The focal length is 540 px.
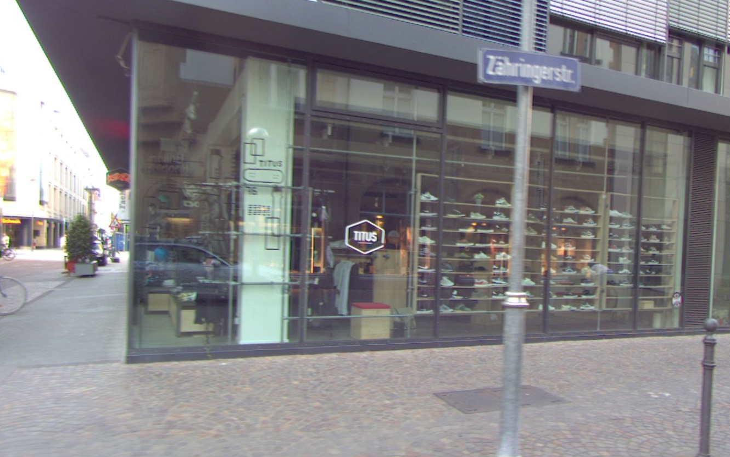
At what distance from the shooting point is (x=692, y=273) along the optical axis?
10.1 m

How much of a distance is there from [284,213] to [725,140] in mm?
9246

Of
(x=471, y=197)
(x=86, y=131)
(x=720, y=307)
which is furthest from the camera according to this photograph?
(x=471, y=197)

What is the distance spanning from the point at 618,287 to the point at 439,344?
567cm

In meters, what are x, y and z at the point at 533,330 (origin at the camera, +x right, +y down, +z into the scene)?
(2.75, 1.59, 8.61)

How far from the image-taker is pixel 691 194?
10101 millimetres

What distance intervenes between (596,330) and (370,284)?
156 inches

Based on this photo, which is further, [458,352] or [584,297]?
[584,297]

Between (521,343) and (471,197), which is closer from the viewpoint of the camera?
(521,343)

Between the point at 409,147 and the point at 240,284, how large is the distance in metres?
7.06

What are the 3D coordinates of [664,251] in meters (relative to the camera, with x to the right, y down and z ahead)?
(5.67, 0.41, 9.97)

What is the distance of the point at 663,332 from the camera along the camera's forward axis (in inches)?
370

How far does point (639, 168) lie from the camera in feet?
35.8

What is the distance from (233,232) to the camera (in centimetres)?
700

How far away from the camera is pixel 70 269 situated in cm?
2349

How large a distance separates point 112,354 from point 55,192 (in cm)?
8257

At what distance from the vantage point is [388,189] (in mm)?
20746

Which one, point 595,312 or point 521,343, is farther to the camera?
point 595,312

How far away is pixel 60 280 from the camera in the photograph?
17506mm

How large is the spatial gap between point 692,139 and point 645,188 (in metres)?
1.21

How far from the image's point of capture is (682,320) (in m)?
10.0

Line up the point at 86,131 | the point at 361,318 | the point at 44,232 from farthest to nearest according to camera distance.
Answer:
1. the point at 44,232
2. the point at 86,131
3. the point at 361,318

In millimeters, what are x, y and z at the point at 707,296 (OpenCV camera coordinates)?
(7027, 1335, 10707)
